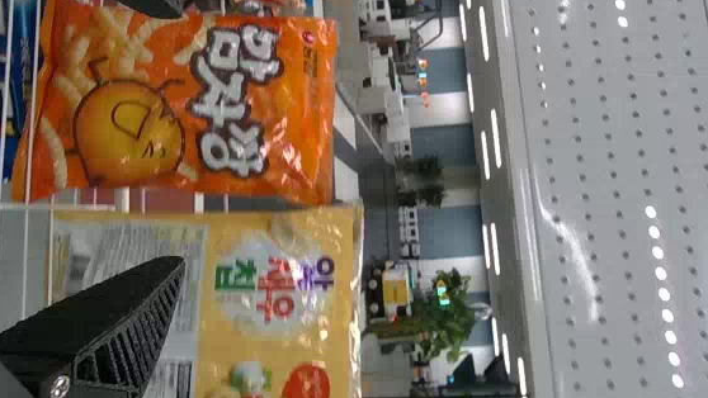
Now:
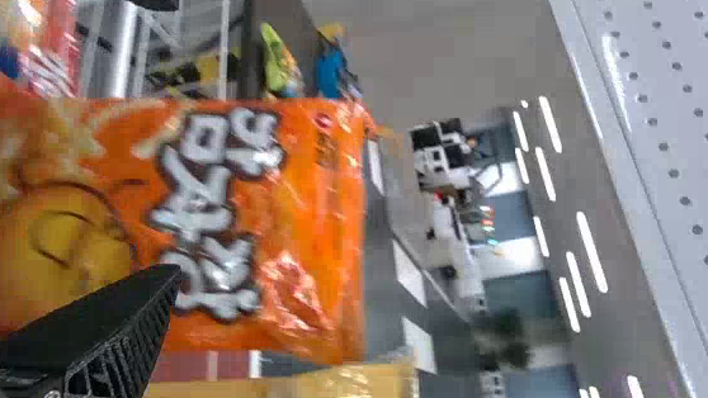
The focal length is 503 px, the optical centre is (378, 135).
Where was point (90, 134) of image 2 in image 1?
[140, 42]
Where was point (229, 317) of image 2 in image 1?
[245, 176]
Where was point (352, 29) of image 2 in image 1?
out of view
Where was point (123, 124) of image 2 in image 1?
[163, 36]
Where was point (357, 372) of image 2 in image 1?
[328, 212]
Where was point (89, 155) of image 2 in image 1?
[141, 59]
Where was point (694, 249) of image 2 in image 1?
[543, 152]
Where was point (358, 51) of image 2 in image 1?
out of view
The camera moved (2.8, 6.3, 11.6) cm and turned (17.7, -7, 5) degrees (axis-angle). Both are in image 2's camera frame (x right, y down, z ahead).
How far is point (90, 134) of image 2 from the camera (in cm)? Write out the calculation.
Same point in image 1: (140, 42)
Lens distortion: small
Corrected for the turn = (140, 42) rotated by (-17.7, 7, -5) degrees = (212, 217)
Shift in x = 212 - 90 = 122 px
Pixels from centre = 212 - 378 = -166 px
Depth = (focal length * move right - pixels from centre * move ahead) / shift = (503 * 2.8 - (-166) * 11.6) / 122 = (1408.4 - (-1925.6)) / 122 = 3334 / 122 = 27.3 cm
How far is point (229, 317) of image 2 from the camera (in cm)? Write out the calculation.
Same point in image 1: (245, 176)
Lens distortion: small
Corrected for the turn = (245, 176) rotated by (-17.7, 7, -5) degrees = (313, 348)
Shift in x = 313 - 229 = 84 px
Pixels from centre = 313 - 378 = -65 px
Depth = (focal length * move right - pixels from centre * move ahead) / shift = (503 * 2.8 - (-65) * 11.6) / 84 = (1408.4 - (-754)) / 84 = 2162.4 / 84 = 25.7 cm
